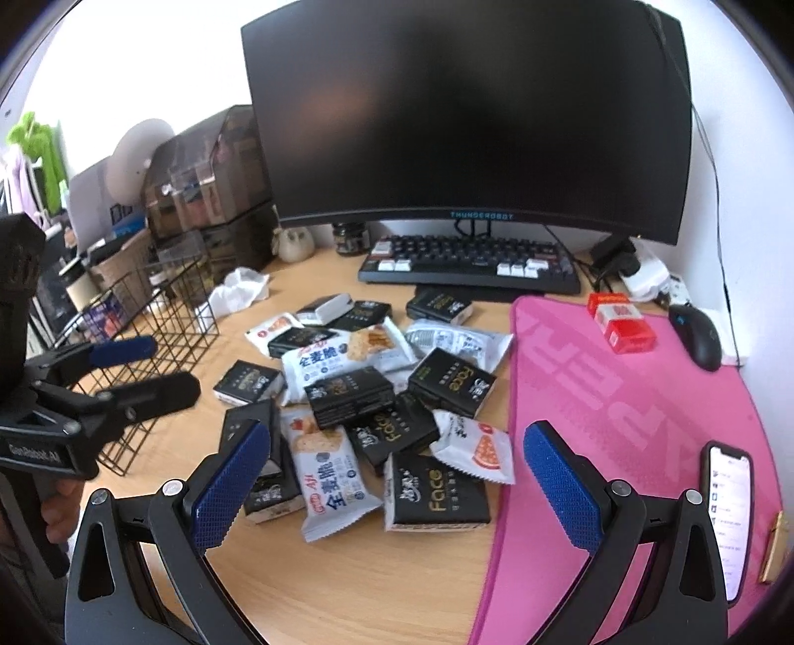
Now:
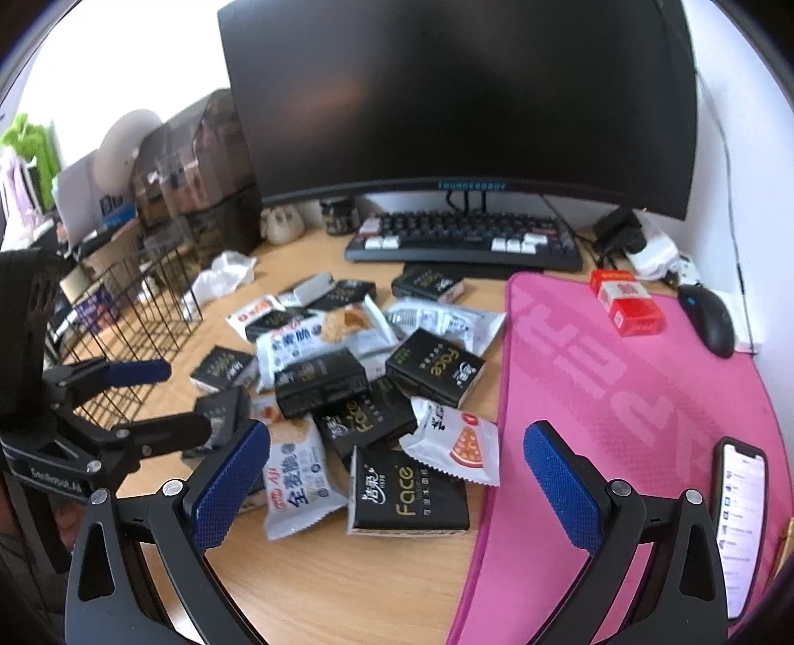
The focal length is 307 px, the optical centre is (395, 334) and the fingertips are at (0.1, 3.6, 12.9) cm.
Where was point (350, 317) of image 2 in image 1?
[373, 337]
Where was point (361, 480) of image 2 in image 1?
[398, 482]
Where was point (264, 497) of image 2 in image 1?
[301, 502]
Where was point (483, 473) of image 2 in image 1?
[500, 473]
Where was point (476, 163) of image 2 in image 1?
[485, 195]
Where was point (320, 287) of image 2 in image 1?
[340, 307]
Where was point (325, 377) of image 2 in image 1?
[357, 392]
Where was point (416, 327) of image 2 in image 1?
[434, 347]
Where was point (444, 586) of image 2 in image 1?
[469, 575]
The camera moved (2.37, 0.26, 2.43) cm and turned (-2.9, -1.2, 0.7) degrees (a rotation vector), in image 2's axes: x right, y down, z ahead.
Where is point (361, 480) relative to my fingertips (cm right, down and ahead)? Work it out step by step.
Same point in image 1: (398, 482)
Lens distortion: too large to triangulate
Depth by eye ≈ 14.4 cm
Right of the camera ≈ -1.7 cm
Down from the camera ≈ 7.5 cm
From the fingertips = (right, down, depth) - fingertips = (-1.7, 7.5, 14.4) - (0.1, 3.6, 12.9) = (-1.8, 3.9, 1.5) cm
Between the fingers? no
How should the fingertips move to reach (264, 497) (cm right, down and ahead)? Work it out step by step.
Same point in image 1: (301, 502)
Lens distortion: too large to triangulate
Depth by eye ≈ 16.8 cm
Right of the camera ≈ -8.6 cm
Down from the camera ≈ 10.7 cm
From the fingertips = (right, down, depth) - fingertips = (-8.6, 10.7, 16.8) - (0.1, 3.6, 12.9) = (-8.7, 7.1, 3.9) cm
Between the fingers? no
